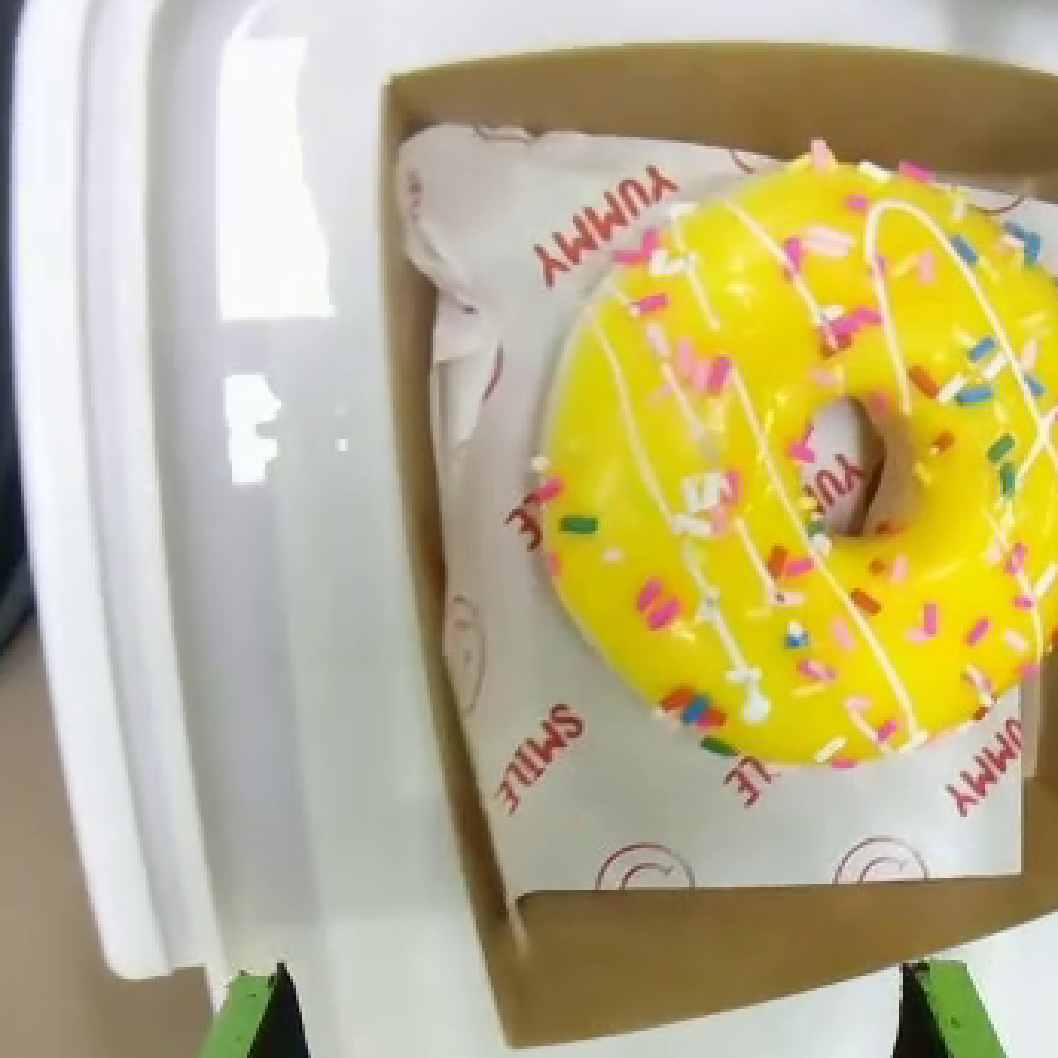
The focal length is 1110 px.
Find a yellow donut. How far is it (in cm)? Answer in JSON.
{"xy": [797, 294], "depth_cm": 15.7}
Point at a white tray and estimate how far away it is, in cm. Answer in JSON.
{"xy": [214, 35], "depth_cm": 14.9}
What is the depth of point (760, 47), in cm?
14.7
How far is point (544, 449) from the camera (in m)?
0.167
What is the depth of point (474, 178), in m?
0.158
